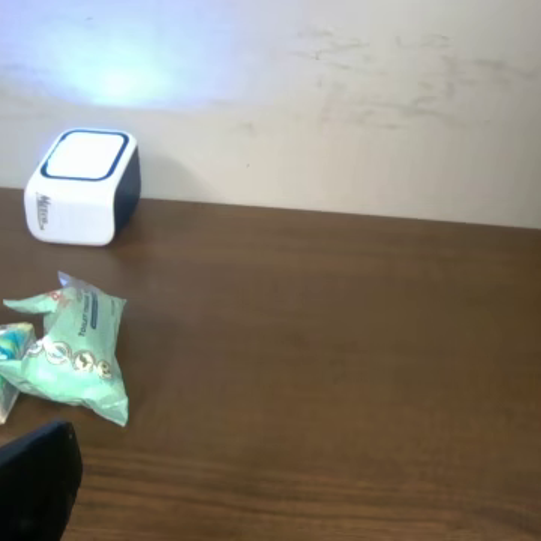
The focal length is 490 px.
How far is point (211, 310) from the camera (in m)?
0.424
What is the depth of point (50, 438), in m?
0.086
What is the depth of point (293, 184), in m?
0.614
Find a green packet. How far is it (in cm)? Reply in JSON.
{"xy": [66, 373], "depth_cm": 29.7}
